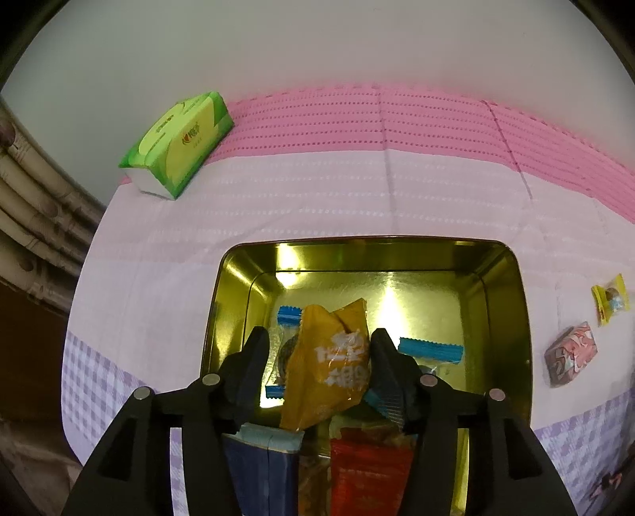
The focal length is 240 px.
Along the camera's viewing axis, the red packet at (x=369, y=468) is 9.9 centimeters out.
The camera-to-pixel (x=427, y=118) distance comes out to 22.6 centimeters.
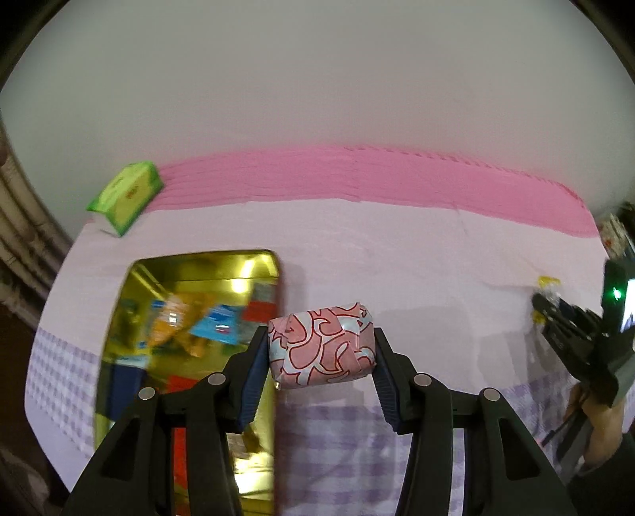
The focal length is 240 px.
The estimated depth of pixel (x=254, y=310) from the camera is 19.5 centimeters.
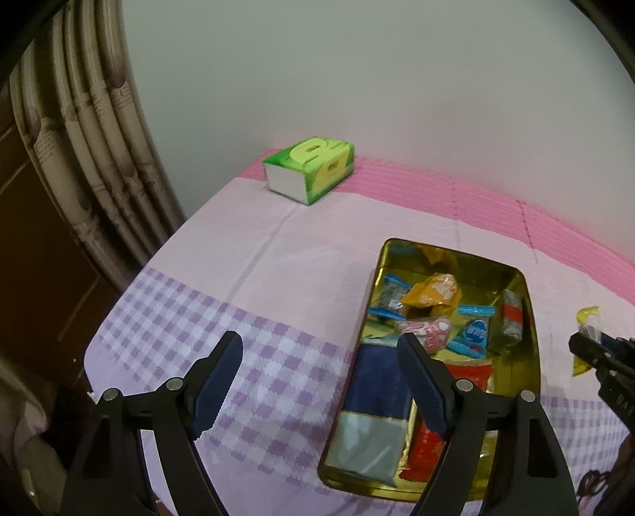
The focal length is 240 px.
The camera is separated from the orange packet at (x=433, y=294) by 21.4 centimeters.
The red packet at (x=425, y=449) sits 14.1 centimeters from the camera.
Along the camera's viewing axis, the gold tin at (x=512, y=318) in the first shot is 10.7 centimeters out.
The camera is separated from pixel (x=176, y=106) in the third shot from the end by 23.2 centimeters.
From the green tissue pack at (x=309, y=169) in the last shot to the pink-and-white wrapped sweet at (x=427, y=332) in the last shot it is 26.8 centimeters.
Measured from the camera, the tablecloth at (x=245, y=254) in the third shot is 31.1 centimeters away.
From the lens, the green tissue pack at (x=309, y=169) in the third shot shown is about 33.5 centimeters away.
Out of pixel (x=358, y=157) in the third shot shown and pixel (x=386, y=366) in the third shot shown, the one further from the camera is pixel (x=358, y=157) in the third shot shown.
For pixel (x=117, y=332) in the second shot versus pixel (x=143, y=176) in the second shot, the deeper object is pixel (x=143, y=176) in the second shot.
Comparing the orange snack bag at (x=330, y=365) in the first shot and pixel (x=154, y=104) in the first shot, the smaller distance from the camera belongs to the orange snack bag at (x=330, y=365) in the first shot.
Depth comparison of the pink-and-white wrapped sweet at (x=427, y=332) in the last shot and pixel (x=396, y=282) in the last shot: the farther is pixel (x=396, y=282) in the last shot.
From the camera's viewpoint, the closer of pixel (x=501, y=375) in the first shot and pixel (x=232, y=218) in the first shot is pixel (x=501, y=375) in the first shot.
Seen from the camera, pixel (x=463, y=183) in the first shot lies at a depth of 18.5 centimeters.
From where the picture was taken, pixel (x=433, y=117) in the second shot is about 32.6 centimeters away.
